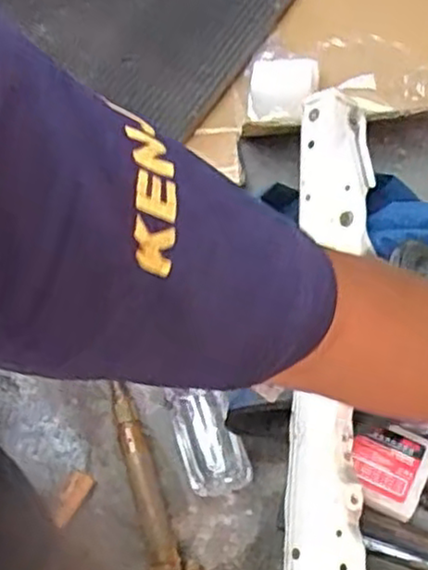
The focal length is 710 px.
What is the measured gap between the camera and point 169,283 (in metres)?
0.28

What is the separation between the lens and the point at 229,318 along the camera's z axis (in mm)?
294

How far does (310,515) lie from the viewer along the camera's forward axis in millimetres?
649

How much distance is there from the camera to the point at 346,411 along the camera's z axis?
676mm

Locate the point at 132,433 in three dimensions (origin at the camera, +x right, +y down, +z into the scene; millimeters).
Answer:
(-85, 161, 768)

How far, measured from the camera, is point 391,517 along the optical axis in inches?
27.41

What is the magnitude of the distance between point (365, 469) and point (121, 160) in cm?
51.5

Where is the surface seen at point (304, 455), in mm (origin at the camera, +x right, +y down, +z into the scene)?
(88, 165, 667)

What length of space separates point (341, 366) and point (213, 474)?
1.212 ft

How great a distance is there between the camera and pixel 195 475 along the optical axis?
28.17 inches

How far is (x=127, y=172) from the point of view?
27.4 cm

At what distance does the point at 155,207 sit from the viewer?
27.9 centimetres

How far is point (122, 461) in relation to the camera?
77.8 cm

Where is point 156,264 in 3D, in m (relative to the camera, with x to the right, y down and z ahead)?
(-0.021, -0.007, 0.278)
